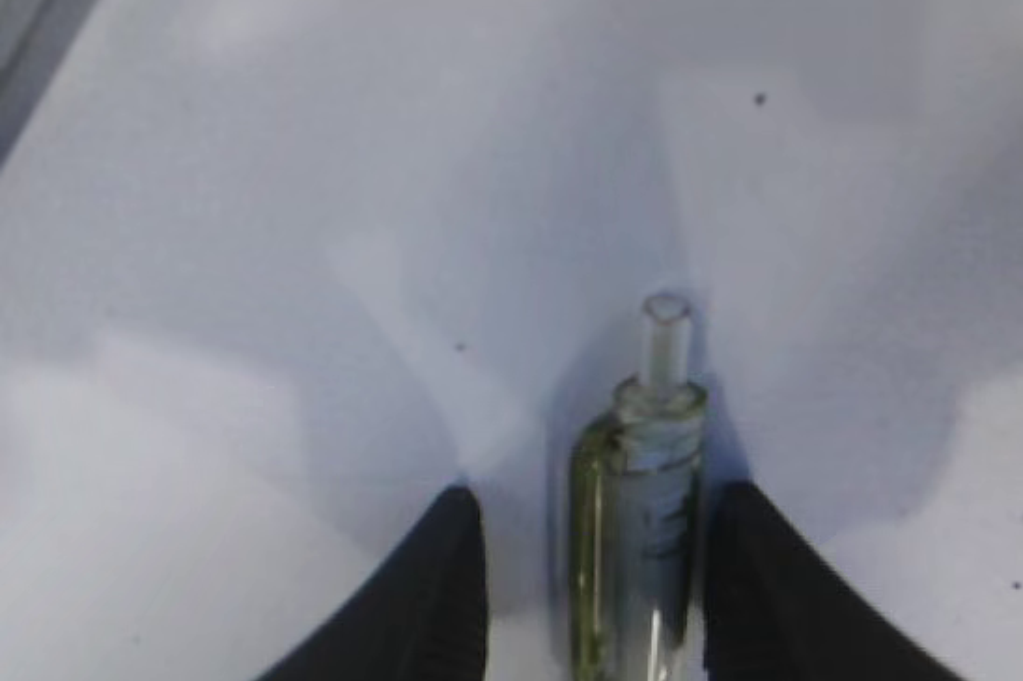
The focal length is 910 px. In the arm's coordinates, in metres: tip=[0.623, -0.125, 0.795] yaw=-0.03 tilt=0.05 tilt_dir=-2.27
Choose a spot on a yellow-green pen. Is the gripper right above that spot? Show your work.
Yellow-green pen: at (637, 542)
Where the gripper would land: (592, 512)
Gap right in the picture ≈ 0.005 m
Gap up in the picture ≈ 0.005 m, ignoring height (the point only appears below the landing spot because of the viewpoint)
Picture right, in the arm's axes = (cos(yaw), sin(yaw)) = (cos(-0.03), sin(-0.03)) = (1.000, -0.030)
Picture up, in the arm's axes = (-sin(yaw), cos(yaw)) = (0.030, 1.000)
Move = gap right × picture right + gap up × picture up = 0.005 × (1.000, -0.030) + 0.005 × (0.030, 1.000) = (0.005, 0.005) m
New position = tip + move = (0.623, -0.125) + (0.005, 0.005) = (0.628, -0.120) m
Distance to move = √(0.005² + 0.005²) = 0.007 m
Lined up (within 0.02 m)? 0.007 < 0.02, so yes
